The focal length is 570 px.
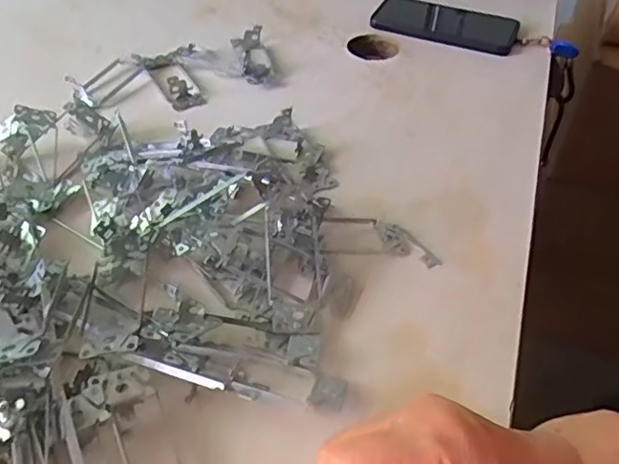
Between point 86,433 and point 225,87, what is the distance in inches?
14.74

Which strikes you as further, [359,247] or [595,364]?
[595,364]

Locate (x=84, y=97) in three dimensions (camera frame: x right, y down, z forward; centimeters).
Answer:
(-21.4, -12.8, 54.6)

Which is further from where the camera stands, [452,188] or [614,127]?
[614,127]

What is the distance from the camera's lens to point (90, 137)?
1.699 feet

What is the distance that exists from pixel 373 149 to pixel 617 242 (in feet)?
2.221

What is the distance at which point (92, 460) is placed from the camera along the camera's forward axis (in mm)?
311

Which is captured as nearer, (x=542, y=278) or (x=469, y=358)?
(x=469, y=358)

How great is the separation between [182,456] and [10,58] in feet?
1.643

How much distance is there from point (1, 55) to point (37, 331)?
1.453ft

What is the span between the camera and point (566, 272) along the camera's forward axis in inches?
42.55

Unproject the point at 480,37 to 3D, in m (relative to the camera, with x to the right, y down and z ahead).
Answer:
(0.213, -0.241, 0.711)

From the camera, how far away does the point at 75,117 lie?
1.677 feet

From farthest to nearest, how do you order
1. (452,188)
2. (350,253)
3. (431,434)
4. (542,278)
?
(542,278), (452,188), (350,253), (431,434)

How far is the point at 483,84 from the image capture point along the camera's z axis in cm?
60.8

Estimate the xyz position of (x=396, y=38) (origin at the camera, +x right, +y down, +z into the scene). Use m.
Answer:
(0.100, -0.221, 0.656)

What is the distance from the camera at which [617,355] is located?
1.160m

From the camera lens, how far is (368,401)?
1.132 ft

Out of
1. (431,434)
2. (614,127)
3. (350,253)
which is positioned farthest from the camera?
(614,127)

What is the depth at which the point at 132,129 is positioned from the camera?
21.64 inches

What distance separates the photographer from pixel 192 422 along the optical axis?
32.9cm

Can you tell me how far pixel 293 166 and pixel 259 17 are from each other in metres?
0.288

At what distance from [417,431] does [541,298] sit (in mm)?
991
